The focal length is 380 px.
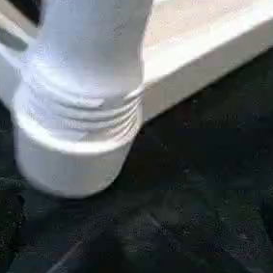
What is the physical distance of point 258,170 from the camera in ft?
0.875

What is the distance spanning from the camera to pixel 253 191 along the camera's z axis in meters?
0.253

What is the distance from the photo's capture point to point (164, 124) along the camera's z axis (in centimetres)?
27.7

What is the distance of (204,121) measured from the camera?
28.8 cm

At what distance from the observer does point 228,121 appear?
0.964ft
